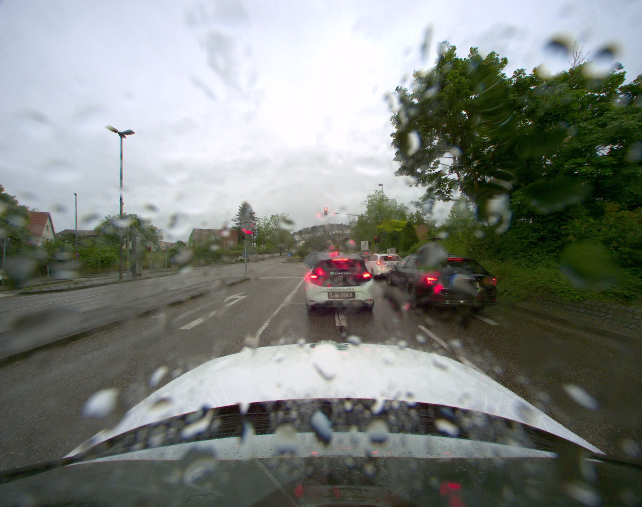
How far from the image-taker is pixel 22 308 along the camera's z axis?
25.4 ft

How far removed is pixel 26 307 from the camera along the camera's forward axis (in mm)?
7753

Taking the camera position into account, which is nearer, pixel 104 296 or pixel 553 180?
pixel 553 180

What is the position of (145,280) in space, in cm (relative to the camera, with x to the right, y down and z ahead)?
(-1240, 191, 1657)

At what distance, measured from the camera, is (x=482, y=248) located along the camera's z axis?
10563 mm

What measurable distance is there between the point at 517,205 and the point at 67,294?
18.9 metres

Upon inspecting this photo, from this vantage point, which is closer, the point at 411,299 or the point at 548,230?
the point at 411,299

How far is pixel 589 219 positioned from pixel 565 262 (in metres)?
1.52

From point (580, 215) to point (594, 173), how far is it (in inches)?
56.9

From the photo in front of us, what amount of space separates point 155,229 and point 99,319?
79549mm

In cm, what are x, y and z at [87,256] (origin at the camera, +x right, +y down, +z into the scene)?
(-3326, 57, 3354)

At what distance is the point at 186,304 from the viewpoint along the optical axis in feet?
24.2

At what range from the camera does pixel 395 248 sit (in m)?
27.1

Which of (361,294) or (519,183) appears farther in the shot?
(519,183)

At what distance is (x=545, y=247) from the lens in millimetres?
8322

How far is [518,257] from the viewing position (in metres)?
8.71

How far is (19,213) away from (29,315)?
1402 inches

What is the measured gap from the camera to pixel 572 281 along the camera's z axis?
608 cm

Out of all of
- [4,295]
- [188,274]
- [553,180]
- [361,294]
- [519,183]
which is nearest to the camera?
[361,294]

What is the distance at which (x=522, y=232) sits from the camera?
351 inches

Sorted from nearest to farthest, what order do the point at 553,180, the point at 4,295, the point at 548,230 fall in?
the point at 553,180, the point at 548,230, the point at 4,295

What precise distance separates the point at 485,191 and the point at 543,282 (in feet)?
17.5

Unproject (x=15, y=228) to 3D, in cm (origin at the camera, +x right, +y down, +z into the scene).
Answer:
(-3370, -255, 2608)
